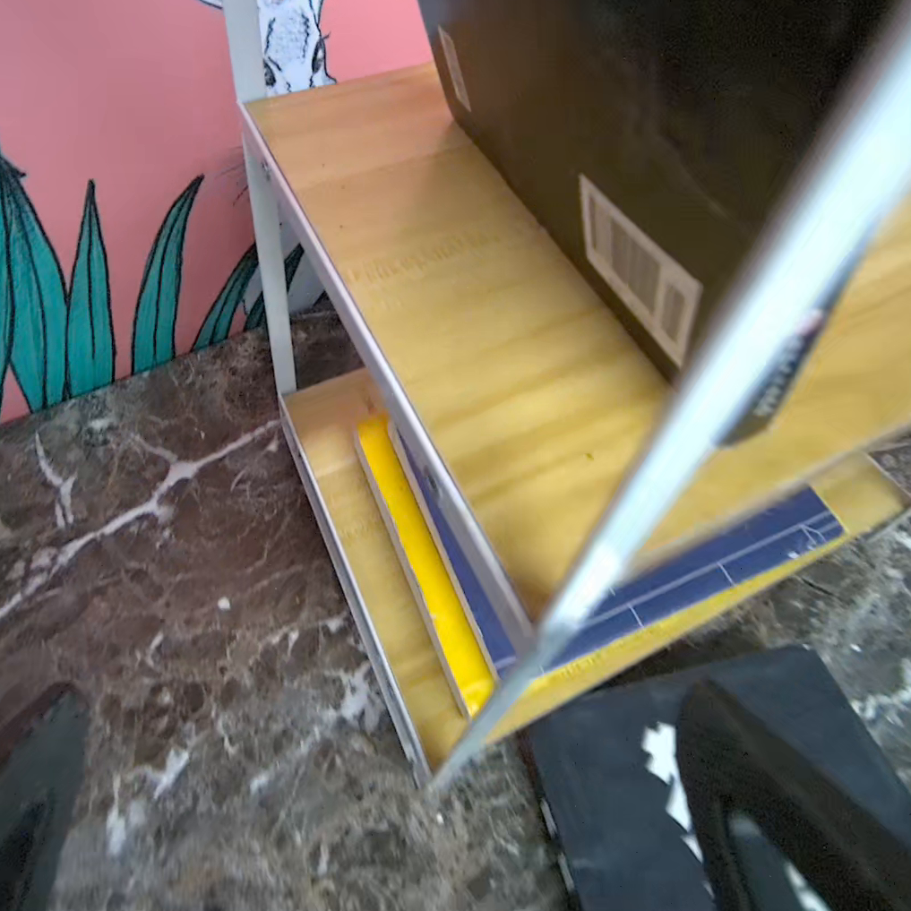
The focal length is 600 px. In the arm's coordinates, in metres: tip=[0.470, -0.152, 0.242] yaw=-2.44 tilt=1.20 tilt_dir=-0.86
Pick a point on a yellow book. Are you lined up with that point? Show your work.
Yellow book: at (423, 584)
Going straight down, the gripper lands at: (376, 868)
Gap right in the picture ≈ 0.023 m
Gap up in the picture ≈ 0.093 m
Picture right, in the arm's axes = (cos(yaw), sin(yaw)) = (cos(-2.44), sin(-2.44)) = (-0.764, -0.645)
Picture up, in the arm's axes = (-sin(yaw), cos(yaw)) = (0.645, -0.764)
Move = gap right * picture right + gap up * picture up = 0.023 * (-0.764, -0.645) + 0.093 * (0.645, -0.764) = (0.042, -0.086) m
New position = tip + move = (0.470, -0.152) + (0.042, -0.086) = (0.512, -0.238) m
Distance to move = sqrt(0.042^2 + (-0.086)^2) = 0.096 m
Lined up (within 0.02 m)? 0.096 >= 0.02, so no
